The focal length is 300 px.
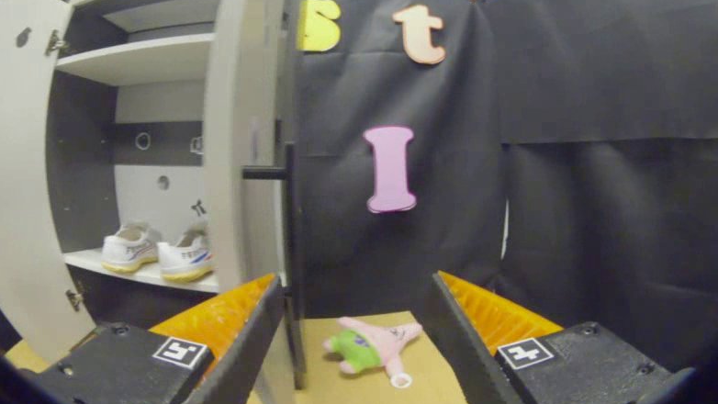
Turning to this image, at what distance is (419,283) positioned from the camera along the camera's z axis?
1.033 m

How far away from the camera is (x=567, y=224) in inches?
29.17

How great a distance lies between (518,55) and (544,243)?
723mm

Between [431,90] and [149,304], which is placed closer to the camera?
[149,304]

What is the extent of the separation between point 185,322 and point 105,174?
737mm

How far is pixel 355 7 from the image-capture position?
2.720 ft

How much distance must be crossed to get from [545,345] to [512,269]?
1.072 meters

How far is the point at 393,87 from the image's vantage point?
89.9 cm

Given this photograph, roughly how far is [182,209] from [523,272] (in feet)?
3.629

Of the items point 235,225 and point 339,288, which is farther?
point 339,288

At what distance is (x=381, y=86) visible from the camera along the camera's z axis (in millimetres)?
895

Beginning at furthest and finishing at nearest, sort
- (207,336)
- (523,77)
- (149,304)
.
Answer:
(523,77) > (149,304) > (207,336)

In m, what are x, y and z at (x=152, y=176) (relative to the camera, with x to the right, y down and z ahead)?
(-0.522, -0.055, 0.612)

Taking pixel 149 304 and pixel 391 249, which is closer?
pixel 149 304

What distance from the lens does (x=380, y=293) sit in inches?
40.15

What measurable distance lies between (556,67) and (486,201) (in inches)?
22.75

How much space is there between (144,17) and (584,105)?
3.906 feet

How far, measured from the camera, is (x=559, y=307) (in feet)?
2.533

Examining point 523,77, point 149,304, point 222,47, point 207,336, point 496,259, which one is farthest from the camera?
point 496,259

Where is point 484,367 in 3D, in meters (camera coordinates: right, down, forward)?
(0.040, 0.063, 0.075)

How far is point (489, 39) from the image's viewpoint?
86.4cm

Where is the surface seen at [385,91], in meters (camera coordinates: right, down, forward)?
(0.088, -0.409, 0.899)

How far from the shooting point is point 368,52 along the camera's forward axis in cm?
86.6
